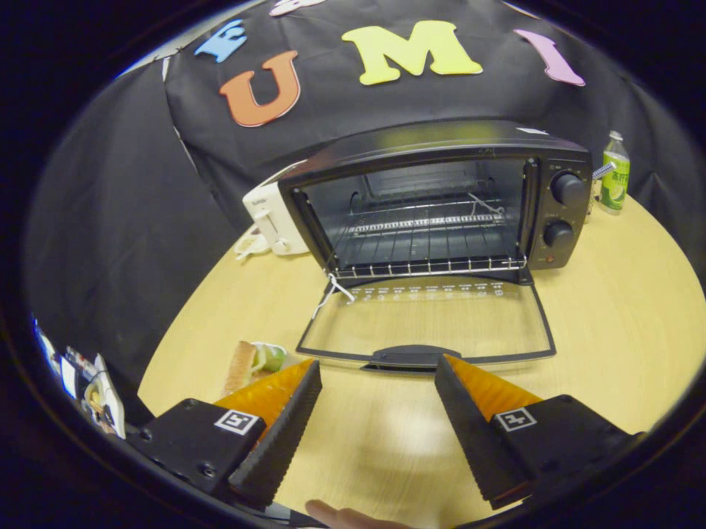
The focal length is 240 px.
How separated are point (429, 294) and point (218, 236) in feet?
2.715

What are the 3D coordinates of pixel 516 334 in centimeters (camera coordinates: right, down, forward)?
(17.0, 8.5, 19.4)

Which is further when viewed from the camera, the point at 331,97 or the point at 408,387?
the point at 331,97

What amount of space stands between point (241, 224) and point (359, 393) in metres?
0.826

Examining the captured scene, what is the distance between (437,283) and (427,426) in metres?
0.203

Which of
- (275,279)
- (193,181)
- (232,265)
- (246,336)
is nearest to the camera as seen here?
(246,336)

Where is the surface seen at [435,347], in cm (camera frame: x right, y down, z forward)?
(8.5, 10.0, 22.4)

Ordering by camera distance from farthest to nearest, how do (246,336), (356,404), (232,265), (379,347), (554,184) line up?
(232,265) → (246,336) → (379,347) → (356,404) → (554,184)

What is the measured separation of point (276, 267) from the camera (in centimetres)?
45.8

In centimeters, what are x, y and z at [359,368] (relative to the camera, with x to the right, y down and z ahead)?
(0.4, 13.0, 23.6)

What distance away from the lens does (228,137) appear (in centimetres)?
59.9

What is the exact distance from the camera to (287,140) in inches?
23.36

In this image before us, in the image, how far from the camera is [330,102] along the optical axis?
0.501 m

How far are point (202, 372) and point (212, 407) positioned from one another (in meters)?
0.308

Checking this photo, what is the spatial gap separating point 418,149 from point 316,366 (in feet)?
0.688

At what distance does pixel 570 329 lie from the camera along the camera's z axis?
16.3cm

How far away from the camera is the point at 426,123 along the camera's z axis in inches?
19.13

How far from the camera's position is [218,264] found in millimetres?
573

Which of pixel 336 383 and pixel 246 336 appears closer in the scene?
pixel 336 383

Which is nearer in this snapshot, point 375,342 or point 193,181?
point 375,342

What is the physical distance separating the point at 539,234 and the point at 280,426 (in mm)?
285

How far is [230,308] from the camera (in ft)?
1.286

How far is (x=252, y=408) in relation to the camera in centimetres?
7.9
